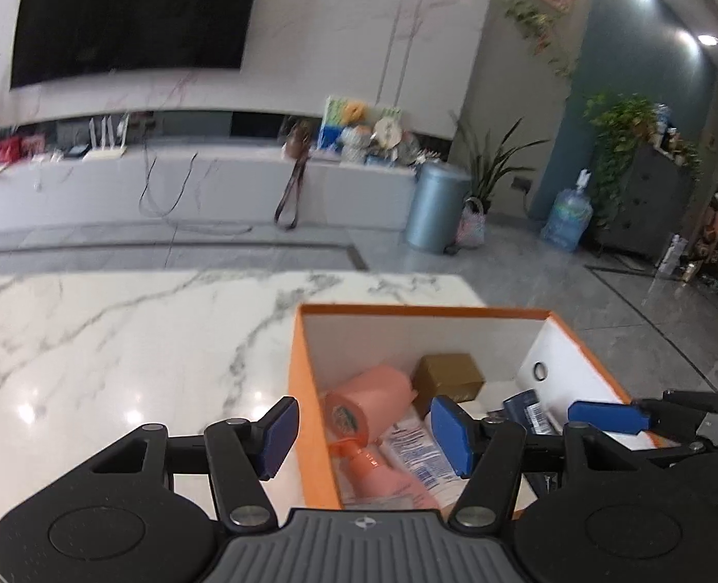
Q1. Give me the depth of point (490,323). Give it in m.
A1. about 0.39 m

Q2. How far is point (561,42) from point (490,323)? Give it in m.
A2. about 2.37 m

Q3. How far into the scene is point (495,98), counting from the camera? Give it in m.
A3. about 1.92 m

